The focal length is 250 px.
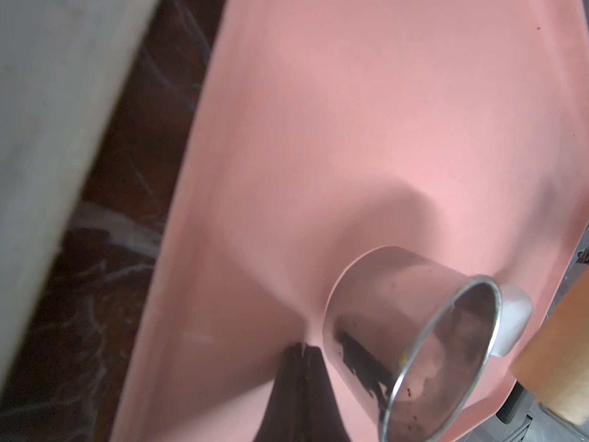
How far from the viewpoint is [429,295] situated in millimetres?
77

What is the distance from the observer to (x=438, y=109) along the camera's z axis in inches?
3.76

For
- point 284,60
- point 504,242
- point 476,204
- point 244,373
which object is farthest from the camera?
point 504,242

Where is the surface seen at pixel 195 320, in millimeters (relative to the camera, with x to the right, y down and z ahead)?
(-29, 27, 73)

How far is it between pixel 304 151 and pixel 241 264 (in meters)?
0.037

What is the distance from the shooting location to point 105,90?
0.160 feet

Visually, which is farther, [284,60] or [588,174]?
[588,174]

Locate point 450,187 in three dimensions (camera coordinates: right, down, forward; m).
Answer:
(0.074, -0.015, 0.115)

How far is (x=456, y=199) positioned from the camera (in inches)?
4.73

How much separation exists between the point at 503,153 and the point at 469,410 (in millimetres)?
244

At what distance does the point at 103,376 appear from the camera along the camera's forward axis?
0.067m

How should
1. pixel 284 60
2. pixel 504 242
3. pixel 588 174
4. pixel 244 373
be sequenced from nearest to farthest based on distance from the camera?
pixel 284 60 < pixel 244 373 < pixel 504 242 < pixel 588 174

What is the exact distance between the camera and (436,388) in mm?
112

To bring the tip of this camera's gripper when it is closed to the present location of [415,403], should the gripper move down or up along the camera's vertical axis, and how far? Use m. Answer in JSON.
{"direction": "down", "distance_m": 0.026}

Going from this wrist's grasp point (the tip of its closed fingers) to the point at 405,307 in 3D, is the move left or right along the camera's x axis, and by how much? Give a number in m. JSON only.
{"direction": "right", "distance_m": 0.032}

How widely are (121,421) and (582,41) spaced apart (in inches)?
9.84

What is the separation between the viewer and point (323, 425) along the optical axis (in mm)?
61

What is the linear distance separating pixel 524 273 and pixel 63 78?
30.7 cm

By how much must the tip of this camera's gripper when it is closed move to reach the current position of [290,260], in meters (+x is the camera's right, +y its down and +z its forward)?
(-0.004, -0.037, -0.011)

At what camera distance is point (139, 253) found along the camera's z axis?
0.207 feet

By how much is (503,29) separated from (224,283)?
0.149 meters

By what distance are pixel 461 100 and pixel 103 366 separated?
150 millimetres

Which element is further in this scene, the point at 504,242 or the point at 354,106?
the point at 504,242

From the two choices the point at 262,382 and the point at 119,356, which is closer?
the point at 119,356

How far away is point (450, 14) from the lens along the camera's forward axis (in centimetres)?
8.6

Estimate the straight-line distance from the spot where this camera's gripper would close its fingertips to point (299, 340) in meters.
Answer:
0.006

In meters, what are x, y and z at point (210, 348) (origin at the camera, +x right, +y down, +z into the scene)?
(-0.026, 0.037, 0.079)
